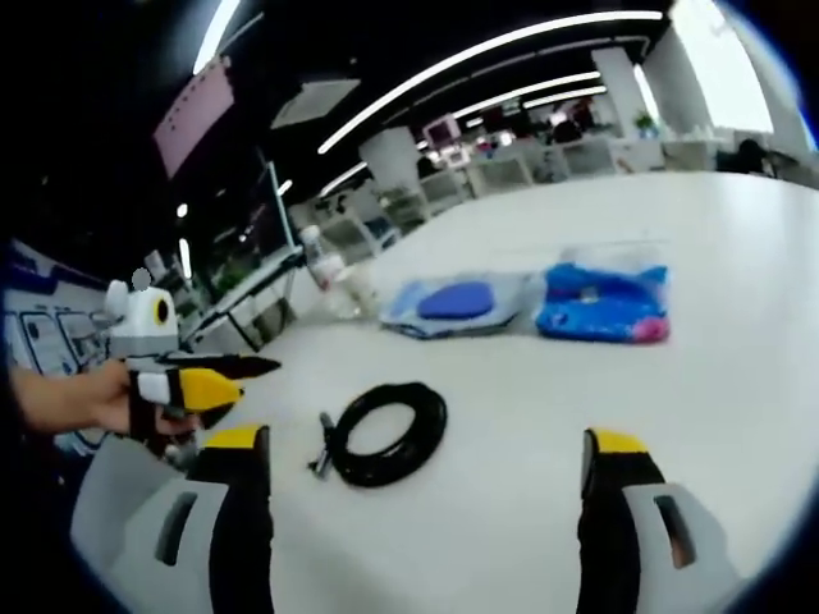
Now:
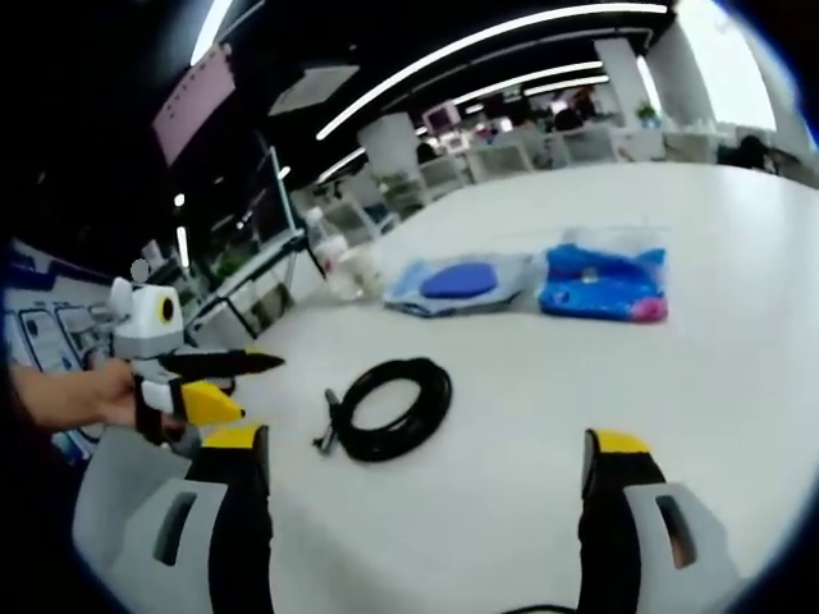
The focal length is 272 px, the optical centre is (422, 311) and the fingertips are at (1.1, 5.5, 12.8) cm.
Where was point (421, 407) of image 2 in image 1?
[415, 433]
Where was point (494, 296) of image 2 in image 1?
[491, 317]
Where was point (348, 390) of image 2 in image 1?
[342, 415]
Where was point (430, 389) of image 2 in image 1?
[425, 413]
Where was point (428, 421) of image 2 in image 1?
[422, 448]
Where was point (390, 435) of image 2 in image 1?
[385, 461]
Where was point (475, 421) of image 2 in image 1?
[470, 444]
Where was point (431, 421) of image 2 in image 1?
[426, 448]
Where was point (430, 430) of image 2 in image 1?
[425, 456]
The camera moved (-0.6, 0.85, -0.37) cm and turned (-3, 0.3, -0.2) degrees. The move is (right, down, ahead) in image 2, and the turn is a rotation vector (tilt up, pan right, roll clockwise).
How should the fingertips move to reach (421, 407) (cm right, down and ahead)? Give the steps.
Same point in image 1: (415, 433)
Lens distortion: small
Corrected for the turn = (415, 433) rotated by (3, -0.3, 0.2) degrees = (413, 416)
Shift in y = 416 - 407 = 9 px, too small to triangulate
Depth ≈ 20.4 cm
Right of the camera ≈ 0.0 cm
Down from the camera ≈ 7.5 cm
Offset = (right, down, depth) - fingertips = (0.0, 7.5, 20.4) - (1.1, 5.5, 12.8) = (-1.1, 2.0, 7.6) cm
Between the fingers? no
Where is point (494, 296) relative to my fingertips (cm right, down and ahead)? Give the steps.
Same point in image 1: (491, 317)
Lens distortion: small
Corrected for the turn = (491, 317) rotated by (3, -0.3, 0.2) degrees = (490, 303)
Shift in y = 303 - 296 = 7 px, too small to triangulate
Depth ≈ 28.4 cm
Right of the camera ≈ 7.7 cm
Down from the camera ≈ -1.6 cm
Offset = (right, down, depth) - fingertips = (7.7, -1.6, 28.4) - (1.1, 5.5, 12.8) = (6.6, -7.1, 15.6) cm
Between the fingers? no
